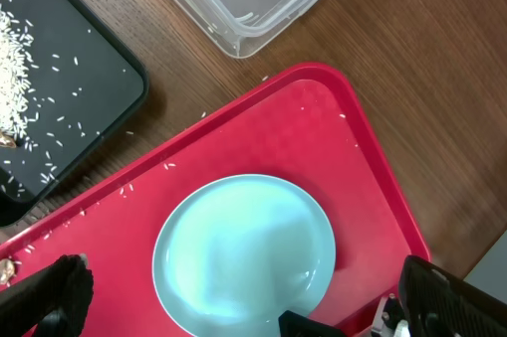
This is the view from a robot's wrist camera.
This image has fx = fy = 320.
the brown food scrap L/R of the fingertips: Left
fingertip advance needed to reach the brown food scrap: 155 mm
